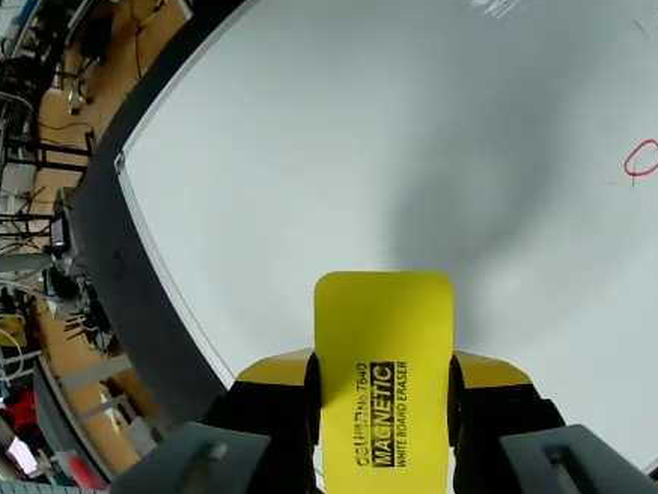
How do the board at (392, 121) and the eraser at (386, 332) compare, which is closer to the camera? eraser
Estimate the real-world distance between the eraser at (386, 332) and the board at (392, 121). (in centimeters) 13.7
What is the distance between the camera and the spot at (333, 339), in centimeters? 10.1
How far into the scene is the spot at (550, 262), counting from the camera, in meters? 0.156
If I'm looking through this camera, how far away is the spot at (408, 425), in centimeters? 8.9
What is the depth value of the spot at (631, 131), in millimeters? 124
